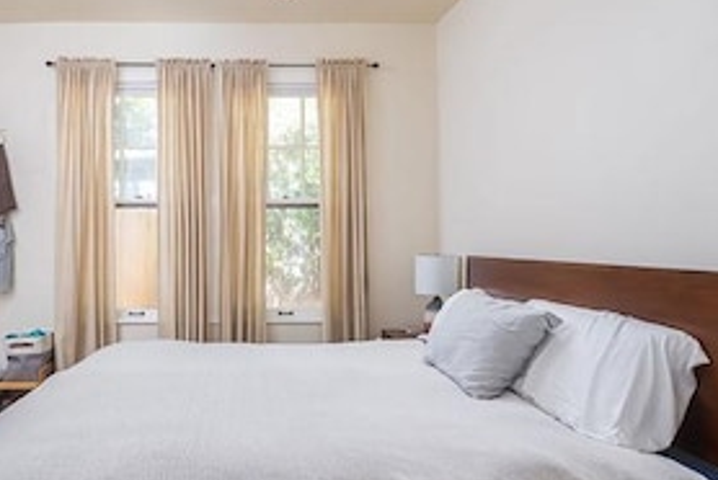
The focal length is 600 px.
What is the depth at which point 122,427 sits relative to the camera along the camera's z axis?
1.59 m

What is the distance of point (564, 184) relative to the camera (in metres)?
2.72

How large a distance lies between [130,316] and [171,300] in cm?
33

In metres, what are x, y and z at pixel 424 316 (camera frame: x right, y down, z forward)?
(0.34, 0.47, 3.84)

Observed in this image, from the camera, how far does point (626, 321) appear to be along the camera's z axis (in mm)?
2048

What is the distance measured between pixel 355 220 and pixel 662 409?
2.29m

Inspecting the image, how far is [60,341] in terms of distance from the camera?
11.2 ft

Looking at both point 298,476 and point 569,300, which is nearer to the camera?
point 298,476

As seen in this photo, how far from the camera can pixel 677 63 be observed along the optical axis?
2.11m

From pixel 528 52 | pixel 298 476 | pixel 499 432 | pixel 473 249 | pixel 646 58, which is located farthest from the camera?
pixel 473 249

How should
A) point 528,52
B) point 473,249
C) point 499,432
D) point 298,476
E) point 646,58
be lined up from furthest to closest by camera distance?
point 473,249 → point 528,52 → point 646,58 → point 499,432 → point 298,476

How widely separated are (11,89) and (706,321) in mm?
3732

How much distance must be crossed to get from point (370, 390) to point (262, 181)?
6.22ft

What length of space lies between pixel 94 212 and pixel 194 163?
71cm

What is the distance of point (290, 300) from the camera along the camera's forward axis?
3899 mm

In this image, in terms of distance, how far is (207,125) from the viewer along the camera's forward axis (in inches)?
144

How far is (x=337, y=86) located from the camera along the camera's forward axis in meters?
3.85

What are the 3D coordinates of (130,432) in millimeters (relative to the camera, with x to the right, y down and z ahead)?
(-646, 534, 1558)

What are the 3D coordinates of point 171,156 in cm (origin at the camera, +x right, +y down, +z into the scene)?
(-120, -52, 358)

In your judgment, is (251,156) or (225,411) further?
(251,156)

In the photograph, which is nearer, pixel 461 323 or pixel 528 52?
pixel 461 323

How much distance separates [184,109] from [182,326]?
136 centimetres

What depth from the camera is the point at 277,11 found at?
11.9ft
